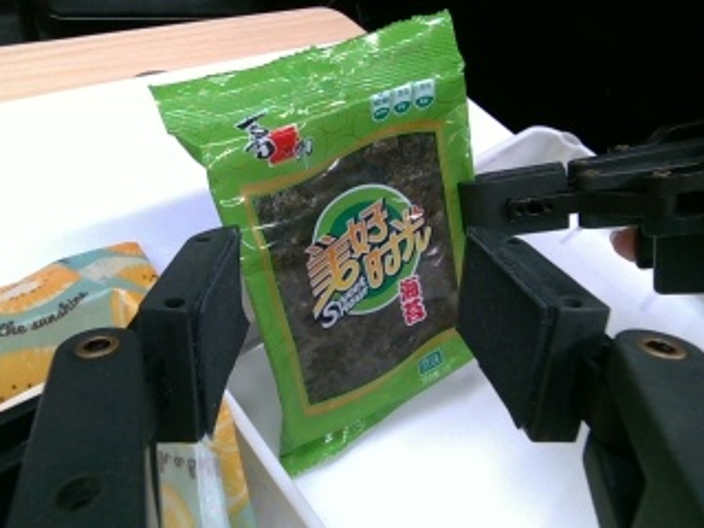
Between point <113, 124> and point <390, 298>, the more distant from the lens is point <113, 124>.
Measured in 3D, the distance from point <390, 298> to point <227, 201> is 7.9 cm.
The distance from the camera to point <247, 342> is 21.9 cm.
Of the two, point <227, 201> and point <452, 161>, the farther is point <452, 161>.
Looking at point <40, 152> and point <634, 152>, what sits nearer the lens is point <634, 152>.
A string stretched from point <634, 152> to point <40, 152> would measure 29.5 cm.
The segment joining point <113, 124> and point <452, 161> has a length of 22.0 cm.
